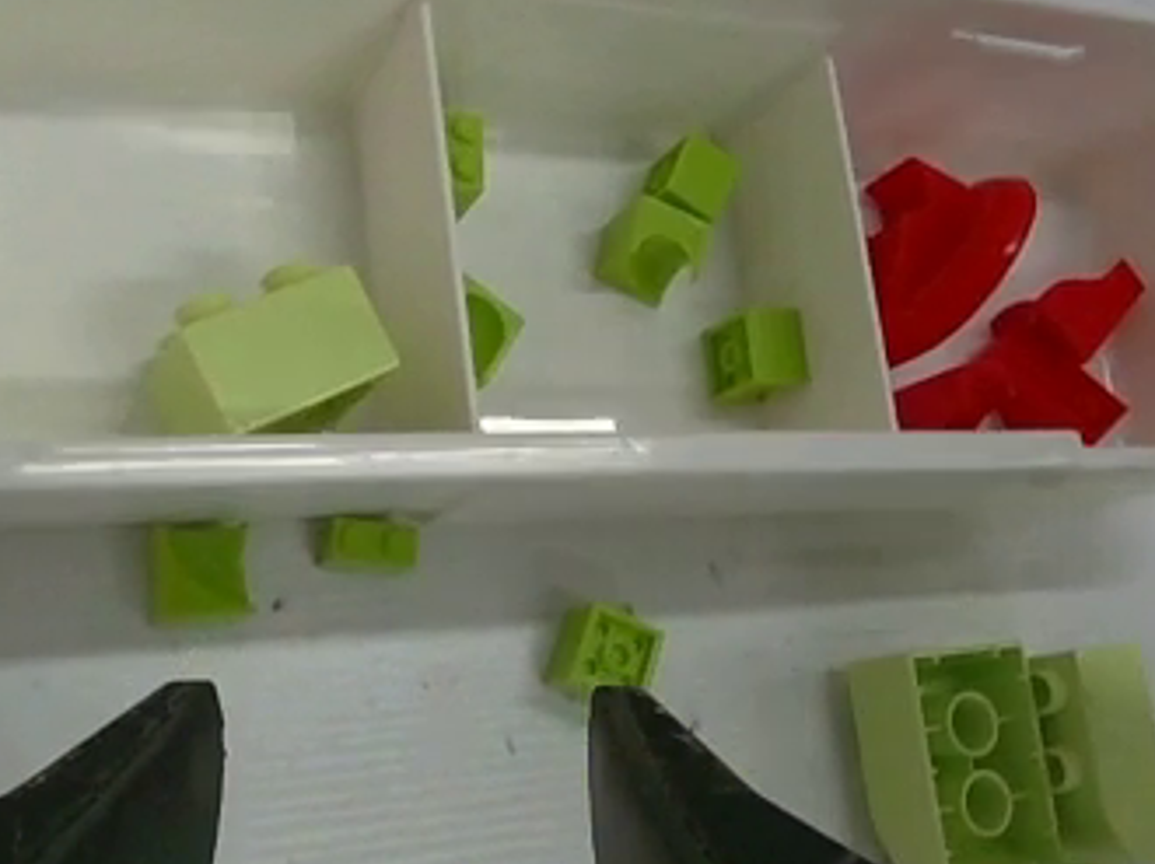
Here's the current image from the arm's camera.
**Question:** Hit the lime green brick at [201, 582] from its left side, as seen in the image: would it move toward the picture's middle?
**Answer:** Yes

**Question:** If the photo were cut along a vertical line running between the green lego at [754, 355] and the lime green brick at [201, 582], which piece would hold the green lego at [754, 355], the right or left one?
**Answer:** Right

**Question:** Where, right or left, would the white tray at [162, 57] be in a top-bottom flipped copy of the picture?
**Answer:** Left

